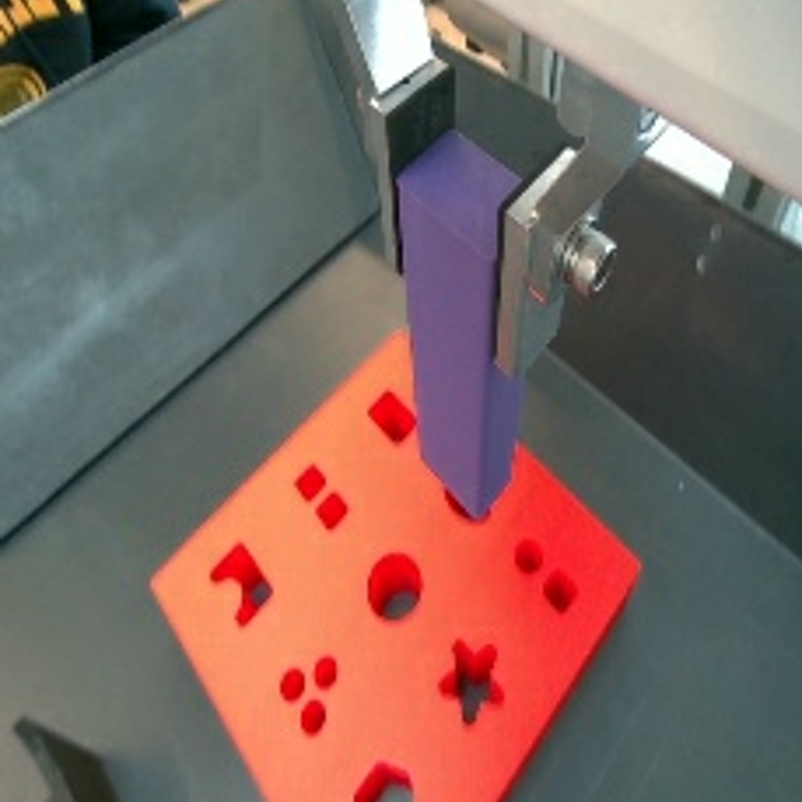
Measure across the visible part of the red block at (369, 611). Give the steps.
True size ≈ 23.2 cm
Edges: (239, 487), (525, 759)
Apparent size = sqrt((525 - 239)^2 + (759 - 487)^2) = 395 px
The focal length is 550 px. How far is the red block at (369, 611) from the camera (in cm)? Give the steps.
Distance from the camera = focal length * true size / apparent size = 550 * 23.2 / 395 = 32.3 cm
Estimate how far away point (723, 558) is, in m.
0.394
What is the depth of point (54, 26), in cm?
68.3
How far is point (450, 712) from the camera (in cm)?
31.1
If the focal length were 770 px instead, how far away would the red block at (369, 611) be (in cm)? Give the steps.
Distance from the camera = focal length * true size / apparent size = 770 * 23.2 / 395 = 45.2 cm
